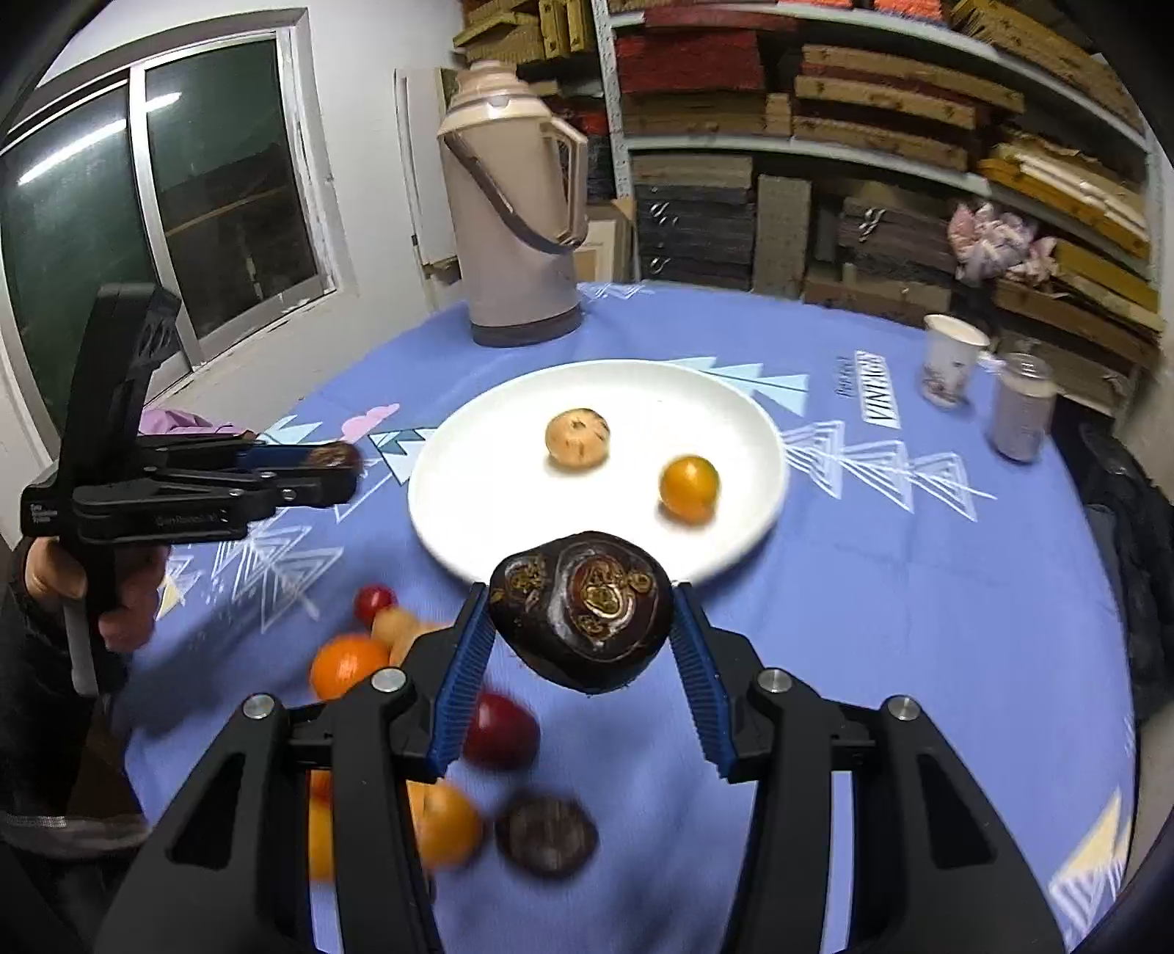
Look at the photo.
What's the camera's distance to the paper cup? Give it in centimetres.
31.3 centimetres
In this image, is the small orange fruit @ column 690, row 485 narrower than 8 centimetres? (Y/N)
Y
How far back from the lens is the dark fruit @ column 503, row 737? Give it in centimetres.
16.3 centimetres
